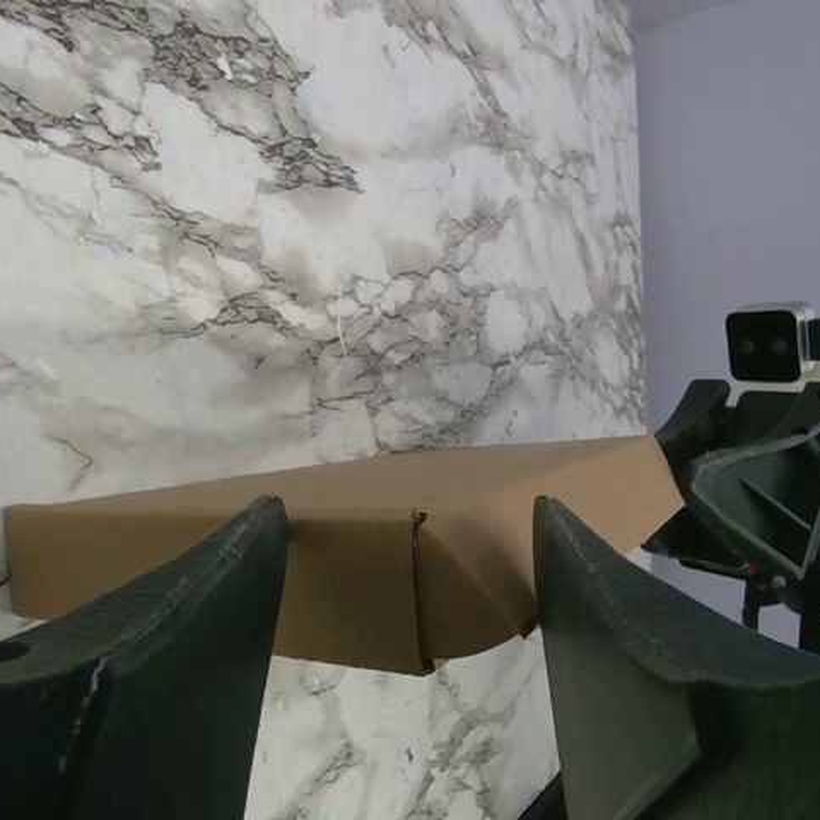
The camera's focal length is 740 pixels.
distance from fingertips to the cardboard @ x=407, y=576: 15 millimetres
